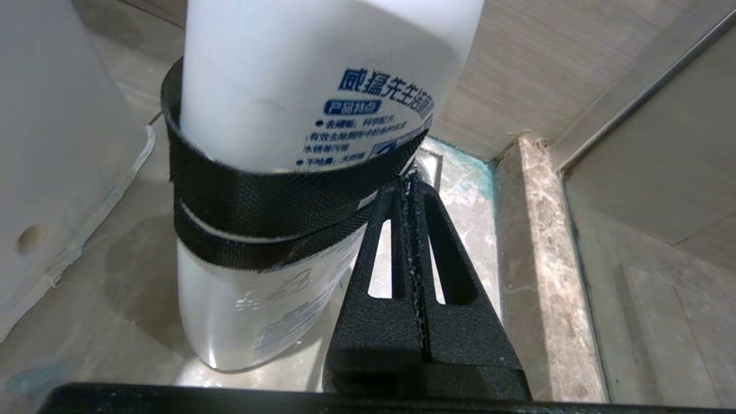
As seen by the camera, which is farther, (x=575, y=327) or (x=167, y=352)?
(x=575, y=327)

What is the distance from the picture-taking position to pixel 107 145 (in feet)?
0.78

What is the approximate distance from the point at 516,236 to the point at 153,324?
299 mm

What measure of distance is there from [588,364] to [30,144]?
36.2 centimetres

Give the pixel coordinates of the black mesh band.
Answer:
(259, 195)

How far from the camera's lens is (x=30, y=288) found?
7.95 inches

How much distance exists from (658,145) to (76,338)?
1.416ft

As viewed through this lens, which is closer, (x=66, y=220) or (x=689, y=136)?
(x=66, y=220)

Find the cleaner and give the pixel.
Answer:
[310, 85]

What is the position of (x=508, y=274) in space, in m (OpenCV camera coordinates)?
(0.125, 0.062, 0.335)

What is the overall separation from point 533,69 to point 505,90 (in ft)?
0.10

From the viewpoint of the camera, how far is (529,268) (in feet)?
1.02

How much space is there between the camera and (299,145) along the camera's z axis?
87mm

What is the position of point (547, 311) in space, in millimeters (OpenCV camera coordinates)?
(135, 80, 280)

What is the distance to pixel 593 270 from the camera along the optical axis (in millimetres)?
313

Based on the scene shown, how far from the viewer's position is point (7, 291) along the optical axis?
0.618 feet

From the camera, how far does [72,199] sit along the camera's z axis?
0.22m

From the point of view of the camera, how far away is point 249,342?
18.1cm

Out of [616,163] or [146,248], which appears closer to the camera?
[146,248]
